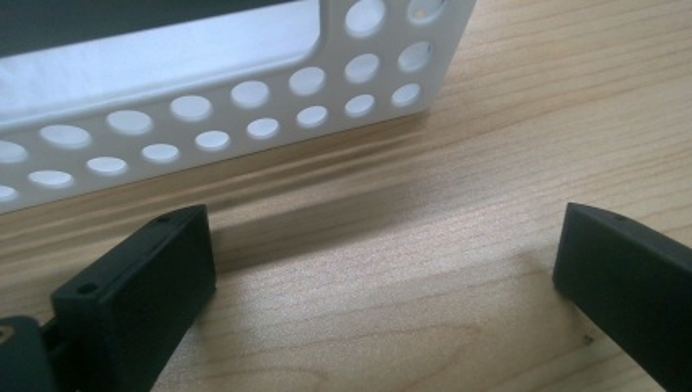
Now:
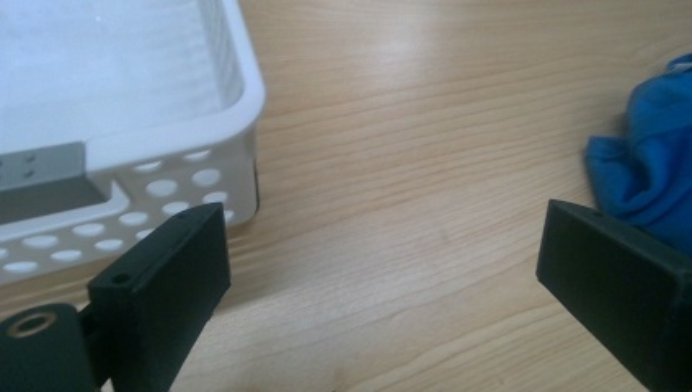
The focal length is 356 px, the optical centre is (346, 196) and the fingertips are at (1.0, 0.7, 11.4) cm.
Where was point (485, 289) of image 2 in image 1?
out of view
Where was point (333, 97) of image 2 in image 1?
out of view
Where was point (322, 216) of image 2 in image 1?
[517, 108]
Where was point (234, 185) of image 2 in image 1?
[444, 34]
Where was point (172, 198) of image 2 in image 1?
[366, 46]
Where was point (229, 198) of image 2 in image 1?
[428, 59]
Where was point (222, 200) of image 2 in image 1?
[418, 62]
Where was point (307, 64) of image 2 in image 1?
out of view
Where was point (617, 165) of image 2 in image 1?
out of view
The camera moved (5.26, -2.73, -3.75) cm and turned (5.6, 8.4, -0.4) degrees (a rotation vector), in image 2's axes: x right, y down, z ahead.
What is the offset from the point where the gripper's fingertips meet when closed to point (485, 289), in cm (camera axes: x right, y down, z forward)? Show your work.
In image 1: out of view, so can't triangulate
Depth ≈ 16.0 cm
Right of the camera = (x − centre x) × depth ÷ focal length = (485 − 346) × 16.0 ÷ 356 = 6.2 cm
Down from the camera = (y − centre y) × depth ÷ focal length = (289 − 196) × 16.0 ÷ 356 = 4.2 cm
From the fingertips = (right, down, depth) − fingertips = (6.2, 4.2, 16.0) − (1.0, 0.7, 11.4) = (5.2, 3.5, 4.6) cm
If I closed now, would that point be between the fingertips? no
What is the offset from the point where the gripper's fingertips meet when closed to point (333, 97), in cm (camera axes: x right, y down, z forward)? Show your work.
In image 1: out of view, so can't triangulate
Depth ≈ 21.3 cm
Right of the camera = (x − centre x) × depth ÷ focal length = (333 − 346) × 21.3 ÷ 356 = -0.8 cm
Down from the camera = (y − centre y) × depth ÷ focal length = (97 − 196) × 21.3 ÷ 356 = -5.9 cm
From the fingertips = (right, down, depth) − fingertips = (-0.8, -5.9, 21.3) − (1.0, 0.7, 11.4) = (-1.8, -6.6, 9.9) cm
If I closed now, would that point be between the fingertips? no
